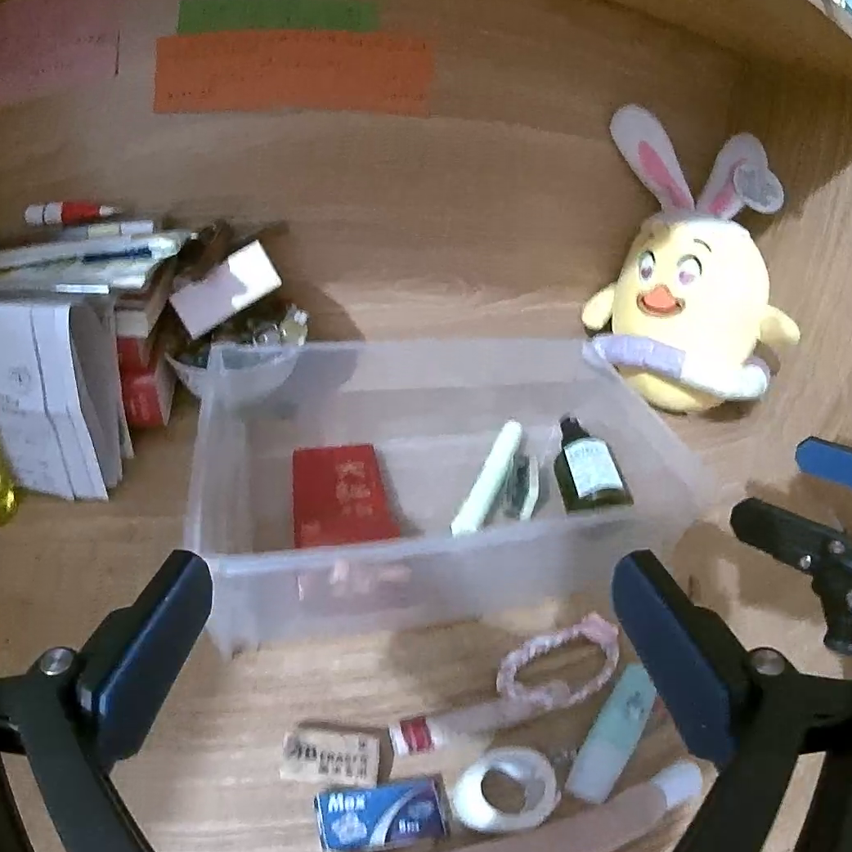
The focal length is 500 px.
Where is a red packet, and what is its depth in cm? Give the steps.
Location: (342, 494)
Edge pixels: (292, 499), (388, 492)
Apparent span = √((388 − 292)² + (499 − 492)²) = 96 px
Real span ≈ 5.7 cm
Distance = focal length × real span ÷ apparent span = 500 × 5.7 ÷ 96 = 29.7 cm
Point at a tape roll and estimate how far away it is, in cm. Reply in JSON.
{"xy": [505, 788], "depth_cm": 17.0}
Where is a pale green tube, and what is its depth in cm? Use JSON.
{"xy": [487, 477], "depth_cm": 30.8}
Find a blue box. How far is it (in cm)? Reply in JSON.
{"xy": [385, 813], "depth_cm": 15.3}
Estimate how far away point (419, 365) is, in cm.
32.5
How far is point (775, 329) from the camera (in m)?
0.317
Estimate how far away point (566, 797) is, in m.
0.166
